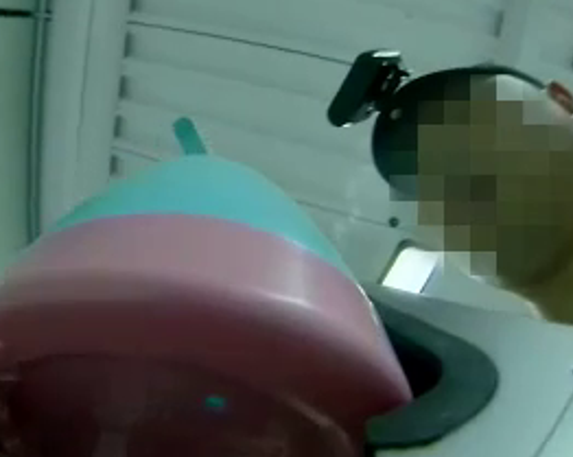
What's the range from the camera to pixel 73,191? approx. 4.9ft
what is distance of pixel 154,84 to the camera approx. 5.0ft
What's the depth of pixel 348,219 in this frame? approx. 6.4ft
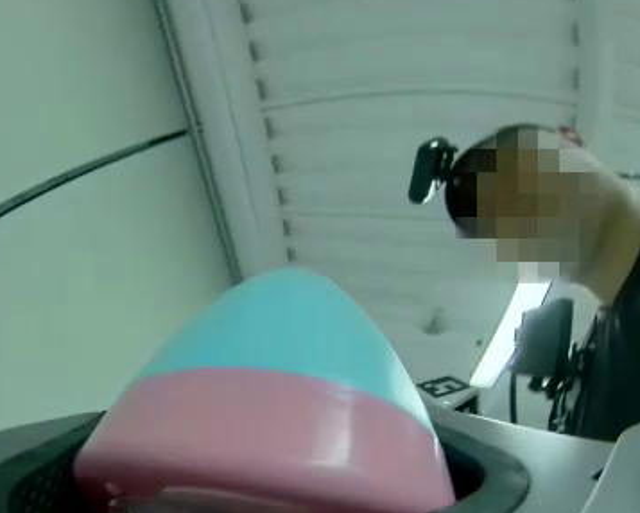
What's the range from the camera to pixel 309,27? approx. 4.4ft
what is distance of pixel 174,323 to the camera approx. 4.5ft
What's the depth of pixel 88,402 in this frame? approx. 2.7ft
